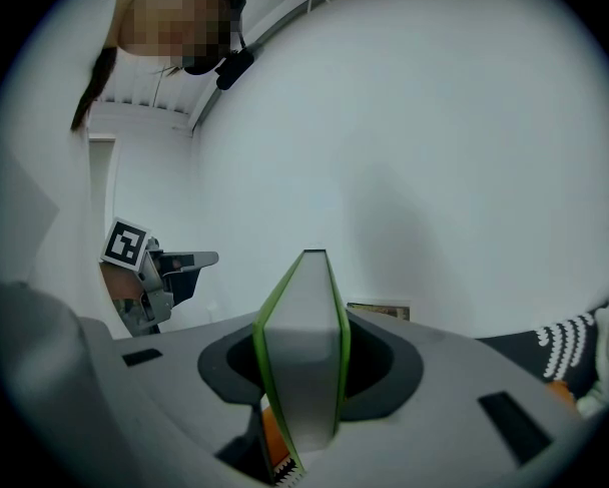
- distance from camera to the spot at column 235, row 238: 103.1 cm
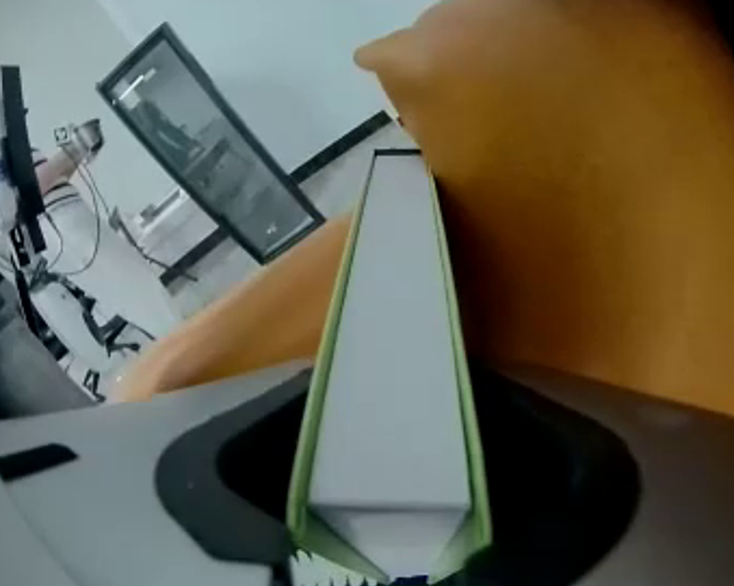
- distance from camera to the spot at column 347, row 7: 122.8 cm
